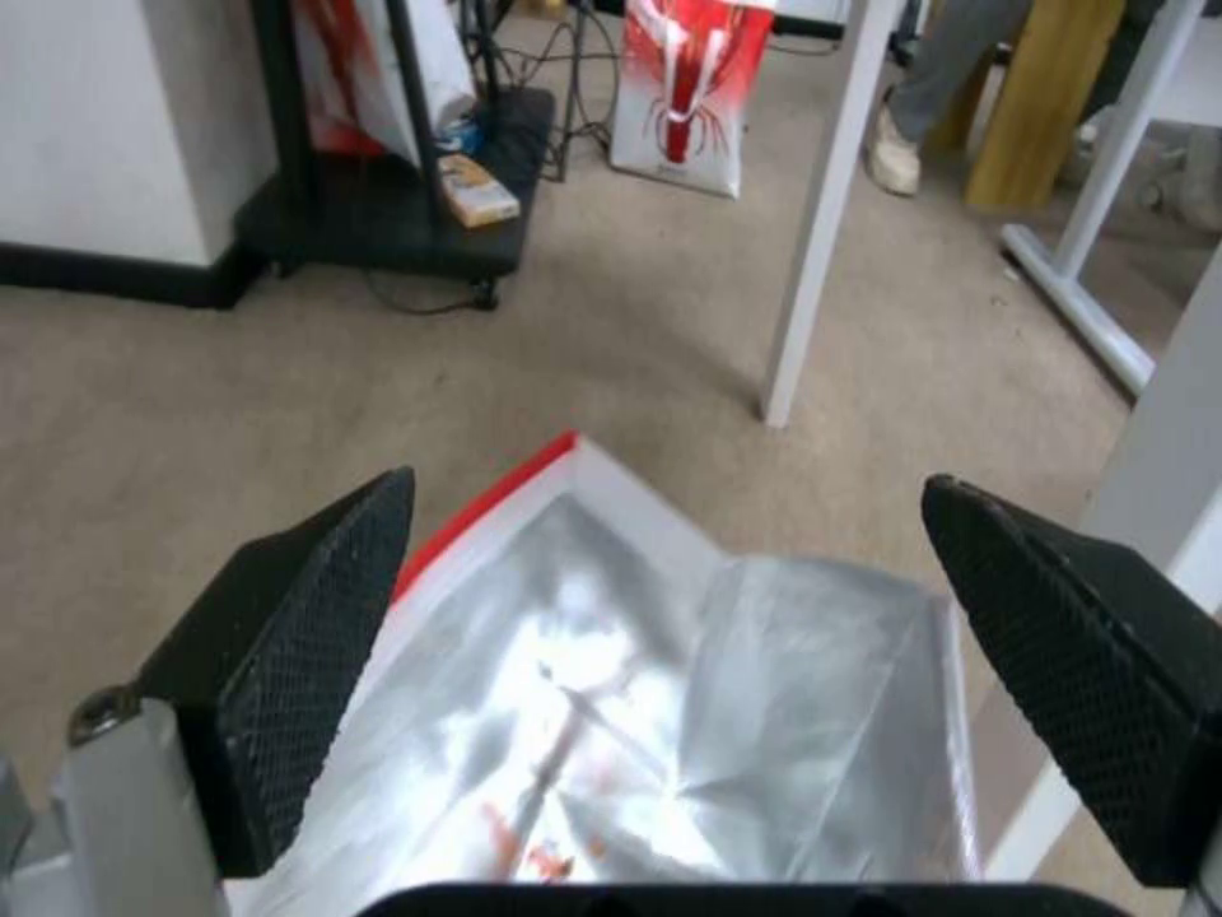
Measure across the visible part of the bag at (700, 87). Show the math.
Physical span ≈ 26.0 cm
Edge pixels: (621, 72), (746, 97)
Apparent span = sqrt((746 - 621)^2 + (97 - 72)^2) = 127 px
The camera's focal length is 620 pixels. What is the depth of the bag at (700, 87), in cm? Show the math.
Depth = focal length * physical span / apparent span = 620 * 26.0 / 127 = 126.9 cm
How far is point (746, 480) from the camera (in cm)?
77.3
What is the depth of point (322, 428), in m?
0.745
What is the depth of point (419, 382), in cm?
82.4
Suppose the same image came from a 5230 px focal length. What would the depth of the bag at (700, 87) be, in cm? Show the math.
Depth = focal length * physical span / apparent span = 5230 * 26.0 / 127 = 1070.7 cm
